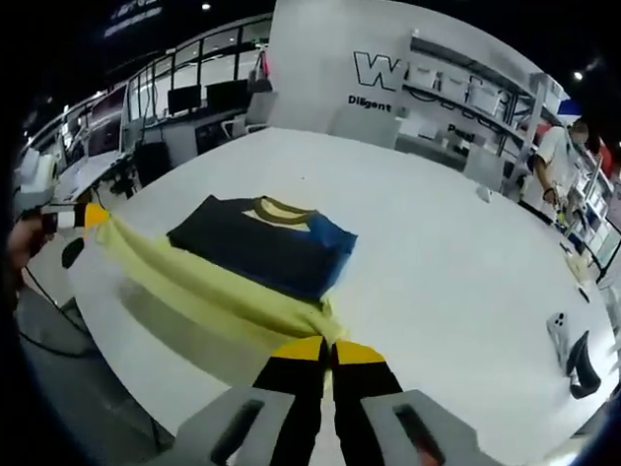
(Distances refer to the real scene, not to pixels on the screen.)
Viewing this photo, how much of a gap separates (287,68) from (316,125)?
36.54 inches

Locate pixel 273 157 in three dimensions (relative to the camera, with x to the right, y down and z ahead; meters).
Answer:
(-0.131, -0.265, 0.686)

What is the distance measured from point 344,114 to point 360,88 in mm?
1406

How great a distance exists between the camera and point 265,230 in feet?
1.210

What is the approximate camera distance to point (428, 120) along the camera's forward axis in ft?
6.479

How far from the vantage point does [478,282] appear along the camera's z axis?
0.989 feet

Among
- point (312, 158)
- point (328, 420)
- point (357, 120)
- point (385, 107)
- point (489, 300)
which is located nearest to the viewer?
point (328, 420)

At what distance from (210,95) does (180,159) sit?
1814 mm

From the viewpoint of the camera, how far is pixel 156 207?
0.421 meters

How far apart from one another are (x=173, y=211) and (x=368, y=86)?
2.603 meters

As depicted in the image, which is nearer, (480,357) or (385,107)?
(480,357)

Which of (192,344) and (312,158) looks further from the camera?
(312,158)

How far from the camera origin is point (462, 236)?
0.412 metres

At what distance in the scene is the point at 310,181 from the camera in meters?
0.544

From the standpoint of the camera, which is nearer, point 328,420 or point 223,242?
point 328,420

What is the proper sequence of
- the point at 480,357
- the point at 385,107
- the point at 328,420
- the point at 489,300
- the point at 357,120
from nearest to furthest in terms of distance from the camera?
the point at 328,420, the point at 480,357, the point at 489,300, the point at 357,120, the point at 385,107

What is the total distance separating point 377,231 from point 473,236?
29.1 centimetres

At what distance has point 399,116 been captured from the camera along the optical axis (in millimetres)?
1831

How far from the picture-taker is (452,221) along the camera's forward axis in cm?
46.5

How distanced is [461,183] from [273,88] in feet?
8.440

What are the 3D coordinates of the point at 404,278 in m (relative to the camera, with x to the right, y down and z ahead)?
(0.152, 0.073, 0.307)

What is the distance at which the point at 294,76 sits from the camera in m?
2.128

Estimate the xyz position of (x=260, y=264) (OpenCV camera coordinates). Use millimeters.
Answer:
(-75, 47, 306)
